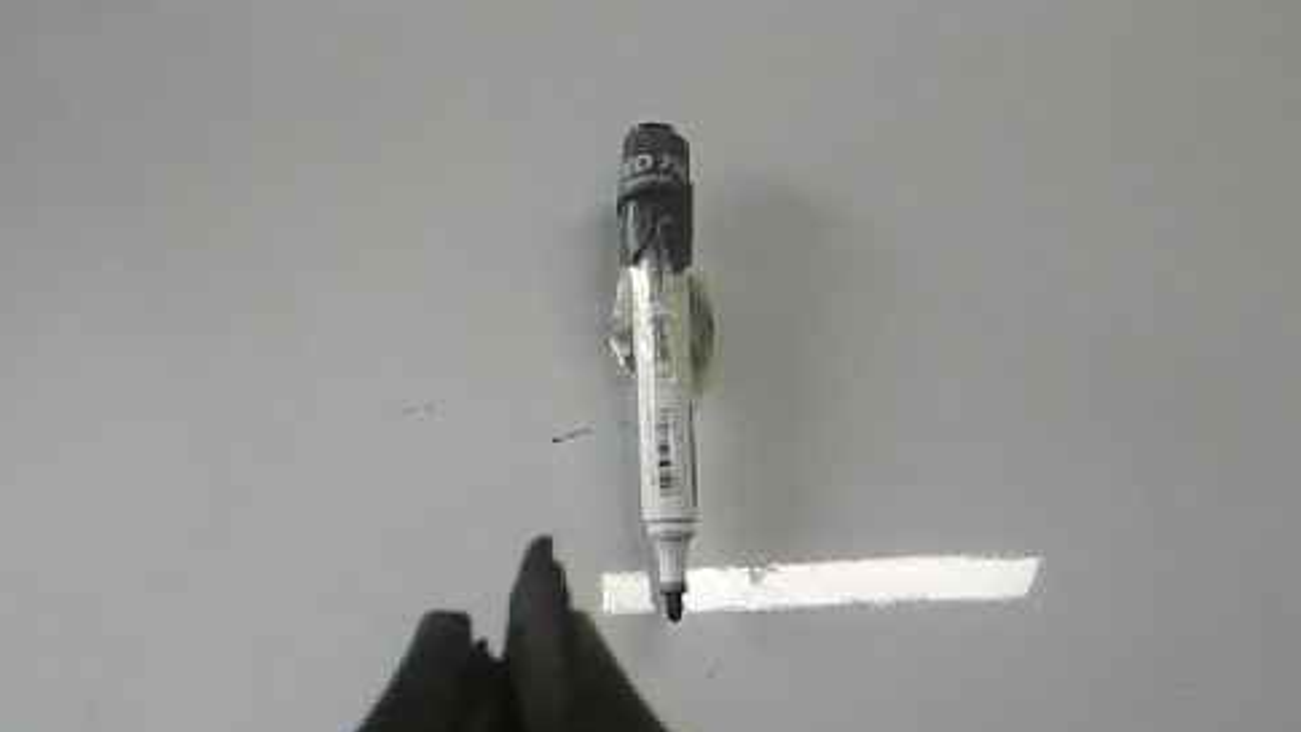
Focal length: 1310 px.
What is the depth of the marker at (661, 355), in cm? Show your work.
Physical span ≈ 12.4 cm
Endpoints: (661, 124), (661, 596)
Span in the image = 596 - 124 = 472 px
Depth = focal length · physical span / span in the image = 1310 · 12.4 / 472 = 34.4 cm
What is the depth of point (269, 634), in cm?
36.8
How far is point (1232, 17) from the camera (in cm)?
40.5
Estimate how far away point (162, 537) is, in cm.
37.4
